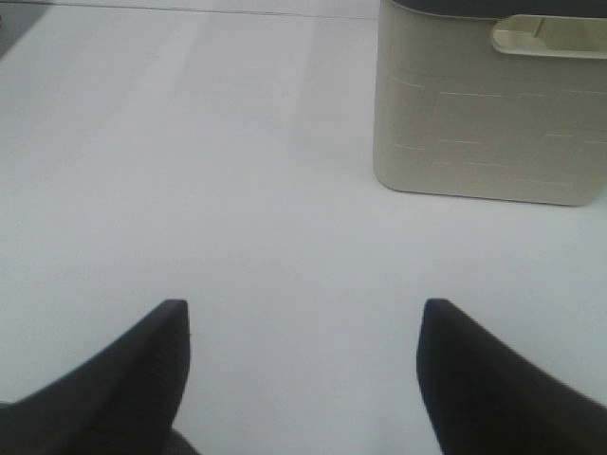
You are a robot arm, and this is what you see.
**Work out how far the point at column 240, row 439 is from the camera's viewpoint.**
32.5 cm

**Along the viewing direction, how far away is the point at column 328, row 40?**
63.6 cm

**what depth is the point at column 4, row 284 at**
40.0 cm

**Guess how far the point at column 474, row 371 is from the lens.**
8.9 cm

**Along the viewing direction, how far away is the point at column 176, row 167?**
48.6 cm

